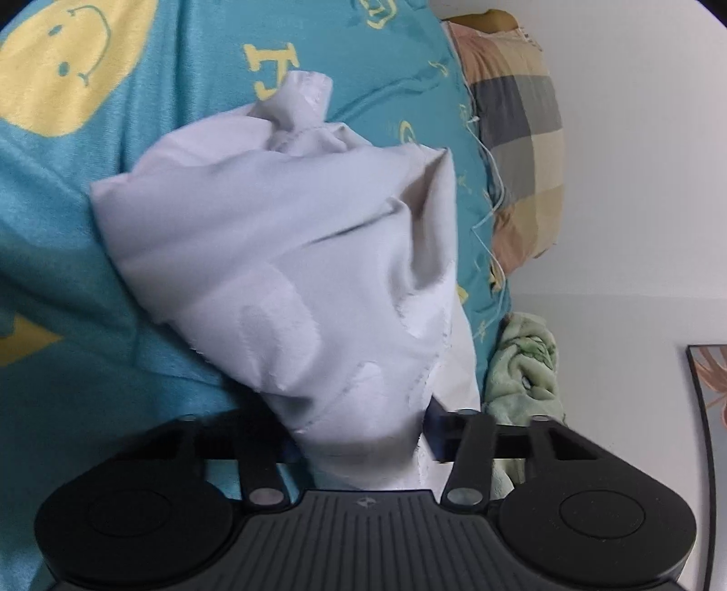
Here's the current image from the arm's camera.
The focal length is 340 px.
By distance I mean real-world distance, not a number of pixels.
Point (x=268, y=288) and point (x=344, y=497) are 5.5 cm apart.
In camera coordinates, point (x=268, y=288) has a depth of 8.7 cm.
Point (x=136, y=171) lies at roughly 7.9 cm from the camera.
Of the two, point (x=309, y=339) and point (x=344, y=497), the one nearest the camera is point (x=344, y=497).
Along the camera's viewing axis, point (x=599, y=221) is 99.6 cm out.
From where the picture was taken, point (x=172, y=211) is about 7.4 cm away.
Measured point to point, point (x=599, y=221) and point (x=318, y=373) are 130.0 cm apart.
